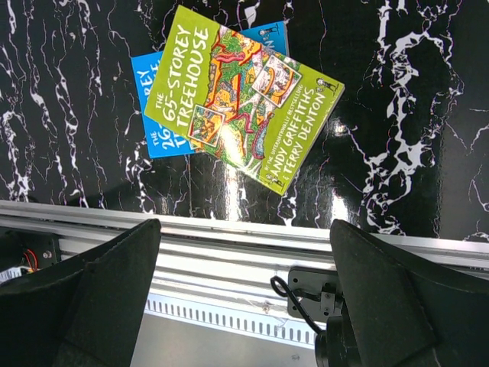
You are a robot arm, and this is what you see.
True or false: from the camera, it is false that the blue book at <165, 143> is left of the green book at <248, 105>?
false
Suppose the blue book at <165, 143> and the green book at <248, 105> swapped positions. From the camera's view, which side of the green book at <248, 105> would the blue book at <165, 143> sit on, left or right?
right
